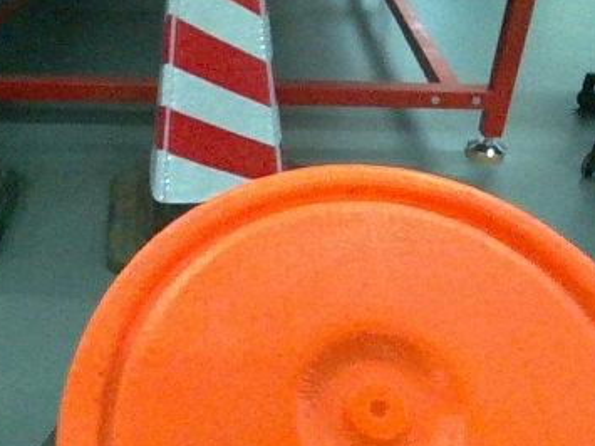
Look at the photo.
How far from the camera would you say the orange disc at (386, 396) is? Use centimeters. ~7.0 centimeters
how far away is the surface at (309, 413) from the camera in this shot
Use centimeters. ~7.1 centimeters
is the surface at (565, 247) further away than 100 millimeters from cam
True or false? false
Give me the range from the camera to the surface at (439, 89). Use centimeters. ~133.2 centimeters
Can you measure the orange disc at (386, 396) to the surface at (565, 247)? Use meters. ~0.023 meters
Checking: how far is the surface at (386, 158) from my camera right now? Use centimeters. ~138.8 centimeters
